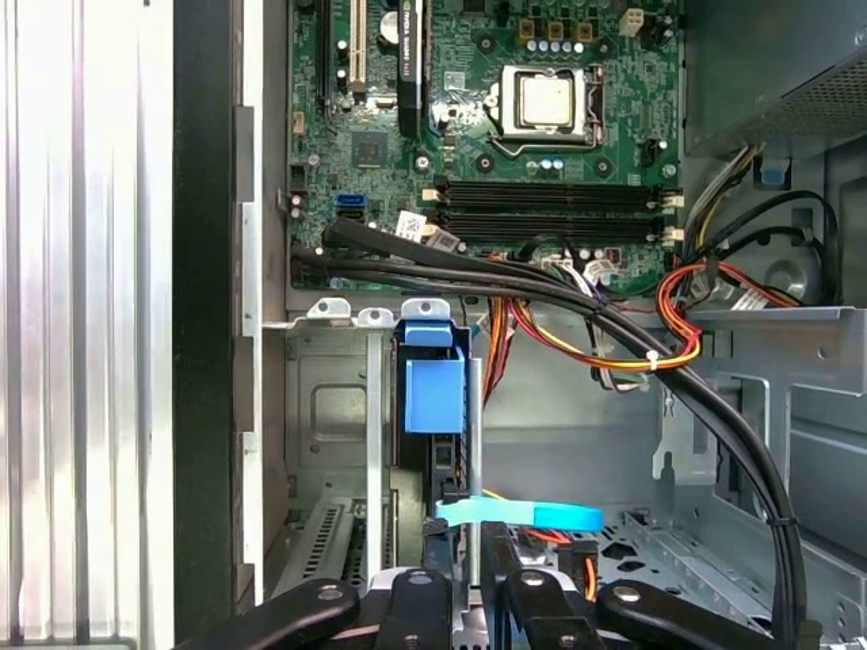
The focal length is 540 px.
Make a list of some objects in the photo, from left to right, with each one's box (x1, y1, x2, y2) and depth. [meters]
- green computer motherboard: [289, 0, 681, 292]; 0.328 m
- black cable bundle: [293, 219, 806, 649]; 0.262 m
- black RAM slot: [316, 0, 332, 107]; 0.321 m
- blue plastic latch: [404, 321, 454, 348]; 0.188 m
- blue plastic latch: [405, 348, 466, 435]; 0.192 m
- black RAM slot: [435, 177, 680, 214]; 0.327 m
- black RAM slot: [438, 213, 664, 244]; 0.329 m
- silver CPU processor: [485, 65, 604, 148]; 0.330 m
- red and yellow wire: [507, 263, 797, 372]; 0.282 m
- black cable bundle: [683, 191, 841, 305]; 0.348 m
- blue plastic latch: [760, 157, 791, 187]; 0.355 m

